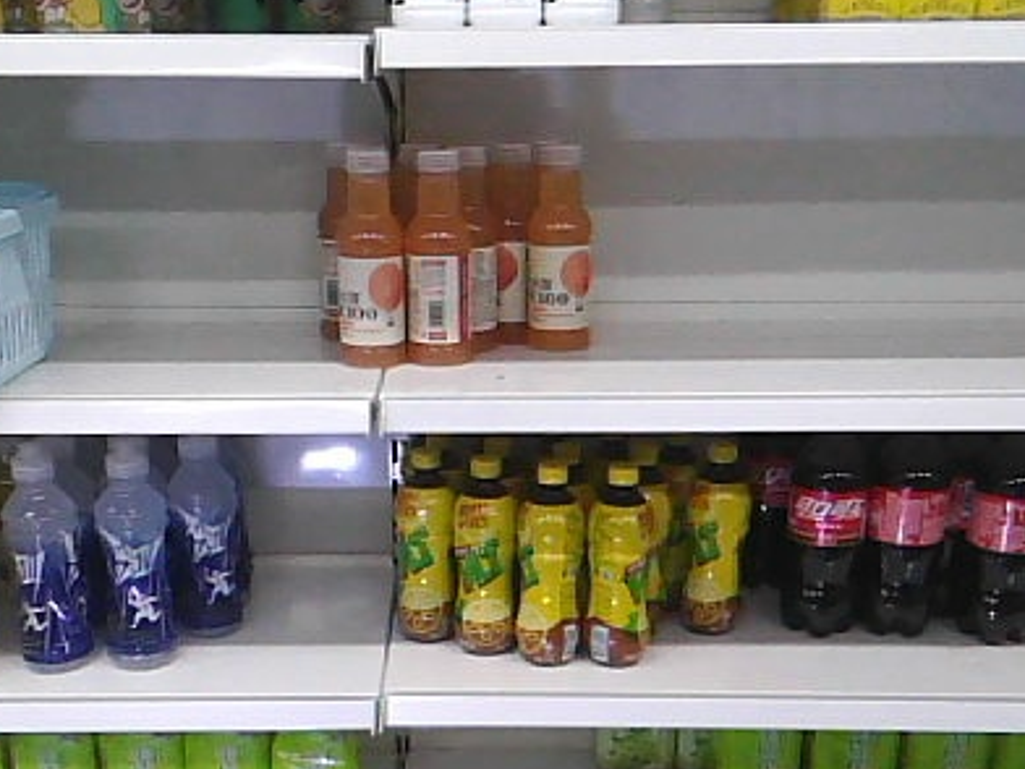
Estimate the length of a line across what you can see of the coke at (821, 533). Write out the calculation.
True size ≈ 6.4 cm
Edges: (789, 531), (862, 536)
Apparent size = √((862 - 789)² + (536 - 531)²) = 73 px
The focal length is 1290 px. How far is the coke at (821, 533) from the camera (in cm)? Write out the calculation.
Distance = focal length × true size / apparent size = 1290 × 6.4 / 73 = 113.1 cm
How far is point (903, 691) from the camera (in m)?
1.113
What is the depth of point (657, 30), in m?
1.025
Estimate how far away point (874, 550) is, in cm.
117.9
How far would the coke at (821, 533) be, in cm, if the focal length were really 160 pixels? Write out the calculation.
Distance = focal length × true size / apparent size = 160 × 6.4 / 73 = 14.0 cm
